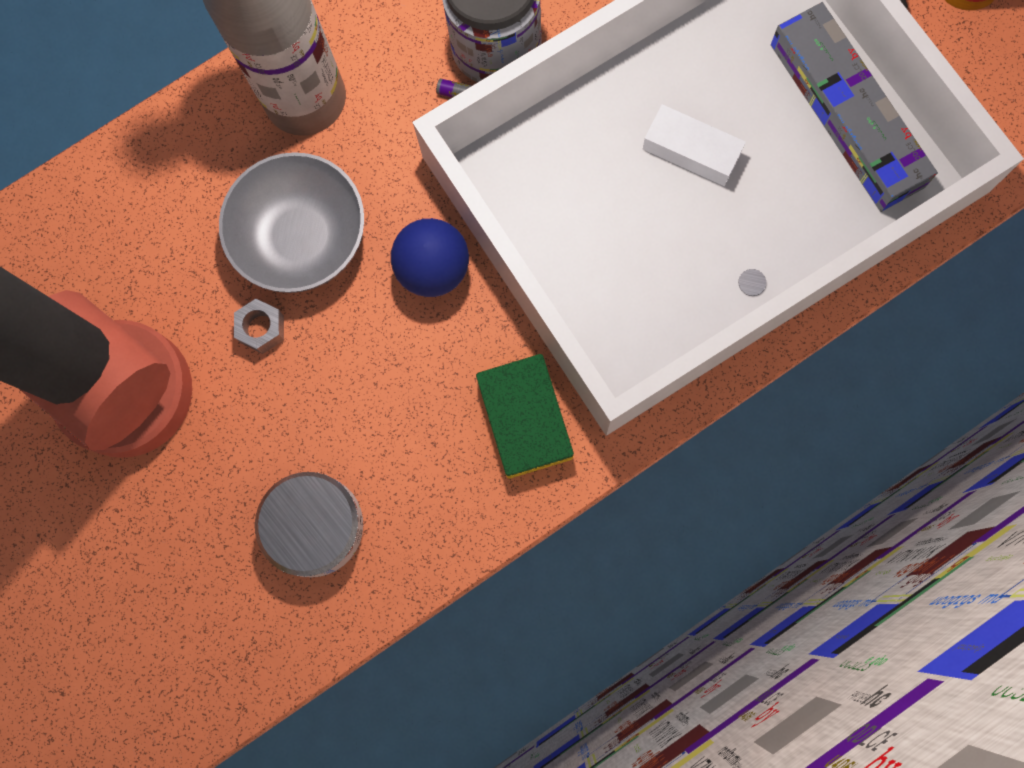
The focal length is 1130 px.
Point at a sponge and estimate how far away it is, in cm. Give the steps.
Location: (525, 416)
Opposite edges: (509, 363), (541, 468)
Size in pixels = √((541 − 509)² + (468 − 363)²) = 110 px
True size ≈ 9.3 cm
Depth = focal length × true size / size in pixels = 1130 × 9.3 / 110 = 95.5 cm
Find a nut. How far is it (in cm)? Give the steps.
Location: (254, 312)
Opposite edges: (234, 314), (283, 338)
Size in pixels = √((283 − 234)² + (338 − 314)²) = 55 px
True size ≈ 4.8 cm
Depth = focal length × true size / size in pixels = 1130 × 4.8 / 55 = 98.6 cm
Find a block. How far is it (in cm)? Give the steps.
Location: (693, 145)
Opposite edges: (651, 126), (735, 164)
Size in pixels = √((735 − 651)² + (164 − 126)²) = 92 px
True size ≈ 8.0 cm
Depth = focal length × true size / size in pixels = 1130 × 8.0 / 92 = 98.3 cm
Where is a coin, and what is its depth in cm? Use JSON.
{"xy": [752, 282], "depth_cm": 98.0}
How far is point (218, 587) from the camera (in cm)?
95.0
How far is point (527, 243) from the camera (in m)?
0.997
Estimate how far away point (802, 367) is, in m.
1.780
